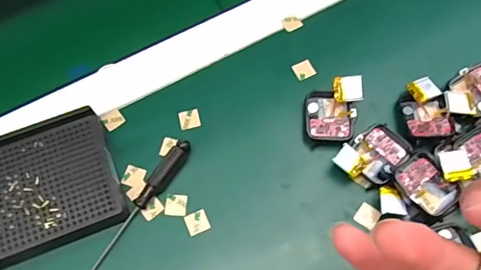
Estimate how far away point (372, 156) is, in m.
0.327
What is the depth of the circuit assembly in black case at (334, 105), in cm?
35.0
